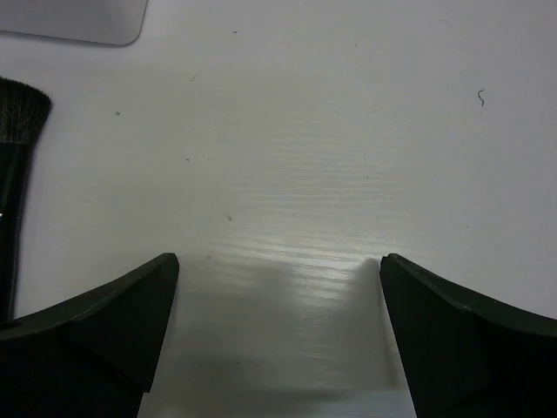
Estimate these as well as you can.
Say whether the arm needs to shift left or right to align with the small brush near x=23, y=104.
left
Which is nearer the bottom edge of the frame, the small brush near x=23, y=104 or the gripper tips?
the gripper tips
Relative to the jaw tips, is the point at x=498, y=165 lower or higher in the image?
higher
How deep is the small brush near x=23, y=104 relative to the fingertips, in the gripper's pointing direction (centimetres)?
6.3
